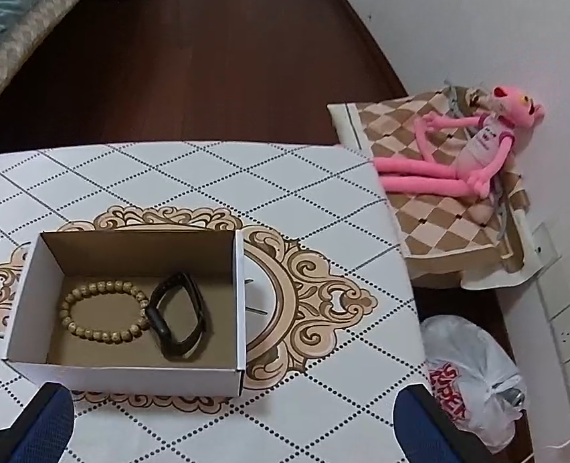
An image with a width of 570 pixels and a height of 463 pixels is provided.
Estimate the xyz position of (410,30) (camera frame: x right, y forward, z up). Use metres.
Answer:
(0.442, 1.248, 0.688)

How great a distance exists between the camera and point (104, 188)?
1.447 ft

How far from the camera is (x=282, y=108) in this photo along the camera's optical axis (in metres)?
1.326

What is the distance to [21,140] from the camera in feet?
3.693

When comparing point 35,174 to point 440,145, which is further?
point 440,145

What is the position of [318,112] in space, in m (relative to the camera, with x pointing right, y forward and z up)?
(0.116, 1.334, 0.397)

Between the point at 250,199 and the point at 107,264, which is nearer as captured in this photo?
the point at 107,264

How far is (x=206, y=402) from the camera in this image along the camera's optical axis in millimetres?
311

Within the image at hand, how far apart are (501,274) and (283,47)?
50.40 inches

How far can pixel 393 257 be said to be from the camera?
1.396 feet

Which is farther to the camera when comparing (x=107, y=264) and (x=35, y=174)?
(x=35, y=174)

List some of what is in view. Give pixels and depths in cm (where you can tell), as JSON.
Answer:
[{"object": "black band", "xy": [177, 317]}, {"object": "wooden bead bracelet", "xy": [104, 315]}, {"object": "table", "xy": [323, 454], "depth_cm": 29.5}, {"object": "plastic bag", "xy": [473, 381], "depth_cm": 62.7}, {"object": "open white cardboard box", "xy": [22, 314], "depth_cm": 27.0}, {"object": "pink plush toy", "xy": [470, 146], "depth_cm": 79.6}]

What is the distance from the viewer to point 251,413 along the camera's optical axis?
31.0 centimetres

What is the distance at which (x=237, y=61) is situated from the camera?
149.9 centimetres

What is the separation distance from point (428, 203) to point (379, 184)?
1.178 ft

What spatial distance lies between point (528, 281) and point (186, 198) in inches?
27.29

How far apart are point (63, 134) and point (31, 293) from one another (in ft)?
3.484

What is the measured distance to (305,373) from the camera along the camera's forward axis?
1.107 ft
